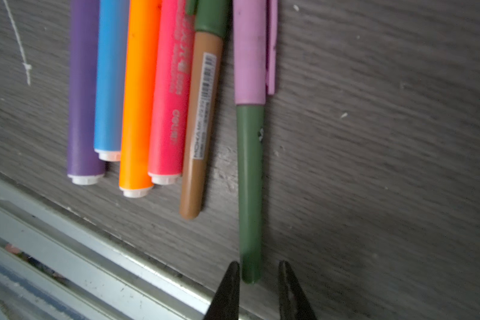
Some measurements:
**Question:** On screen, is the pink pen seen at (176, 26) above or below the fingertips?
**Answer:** above

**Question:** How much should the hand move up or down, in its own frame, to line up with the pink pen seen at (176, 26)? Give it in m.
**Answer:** up: 0.094 m

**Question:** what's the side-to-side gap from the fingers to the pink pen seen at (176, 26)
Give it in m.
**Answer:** left: 0.036 m

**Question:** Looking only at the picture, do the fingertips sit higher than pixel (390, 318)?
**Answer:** yes

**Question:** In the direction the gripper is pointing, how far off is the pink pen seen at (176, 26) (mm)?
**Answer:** ~29 mm

